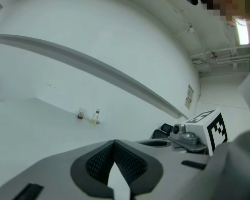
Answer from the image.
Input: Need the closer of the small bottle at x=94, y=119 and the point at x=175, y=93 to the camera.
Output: small bottle at x=94, y=119
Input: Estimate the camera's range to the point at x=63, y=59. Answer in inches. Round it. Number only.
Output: 29
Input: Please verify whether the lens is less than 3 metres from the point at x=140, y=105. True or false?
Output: true
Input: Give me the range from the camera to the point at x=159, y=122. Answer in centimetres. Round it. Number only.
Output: 152
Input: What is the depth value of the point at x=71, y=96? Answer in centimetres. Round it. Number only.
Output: 83
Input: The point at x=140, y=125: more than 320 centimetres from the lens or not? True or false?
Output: false
